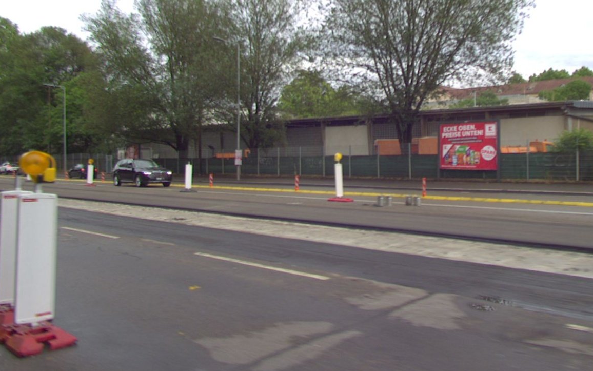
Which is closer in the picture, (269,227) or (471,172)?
(269,227)

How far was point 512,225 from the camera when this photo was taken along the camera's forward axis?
34.2 feet

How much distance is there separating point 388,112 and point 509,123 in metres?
14.2

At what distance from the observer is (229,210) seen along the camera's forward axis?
17.1m

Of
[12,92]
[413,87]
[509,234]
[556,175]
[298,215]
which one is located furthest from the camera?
[12,92]

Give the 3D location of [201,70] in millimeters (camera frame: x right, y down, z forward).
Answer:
(-8041, -9630, 44494)

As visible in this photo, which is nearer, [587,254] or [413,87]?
[587,254]

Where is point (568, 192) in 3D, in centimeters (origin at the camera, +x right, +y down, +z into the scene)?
(1241, 33, 2229)

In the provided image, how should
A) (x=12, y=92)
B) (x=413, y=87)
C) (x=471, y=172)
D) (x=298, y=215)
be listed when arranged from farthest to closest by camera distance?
(x=12, y=92) → (x=413, y=87) → (x=471, y=172) → (x=298, y=215)

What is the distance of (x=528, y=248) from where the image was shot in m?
8.53

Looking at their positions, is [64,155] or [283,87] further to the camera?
[64,155]

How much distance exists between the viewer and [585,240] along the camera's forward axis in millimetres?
8575

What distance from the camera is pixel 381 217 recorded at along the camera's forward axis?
1310 centimetres

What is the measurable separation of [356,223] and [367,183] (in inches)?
851

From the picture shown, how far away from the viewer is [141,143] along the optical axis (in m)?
49.2

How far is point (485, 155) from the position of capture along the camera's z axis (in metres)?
27.2

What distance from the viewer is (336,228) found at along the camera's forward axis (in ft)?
38.8

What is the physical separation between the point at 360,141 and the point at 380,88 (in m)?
17.4

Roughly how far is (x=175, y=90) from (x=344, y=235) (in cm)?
3595

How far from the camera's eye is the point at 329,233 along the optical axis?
38.4 feet

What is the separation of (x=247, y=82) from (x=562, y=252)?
37.6 m

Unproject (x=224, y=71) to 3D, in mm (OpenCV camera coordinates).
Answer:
(-5116, -8130, 37632)

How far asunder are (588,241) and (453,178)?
21011 mm
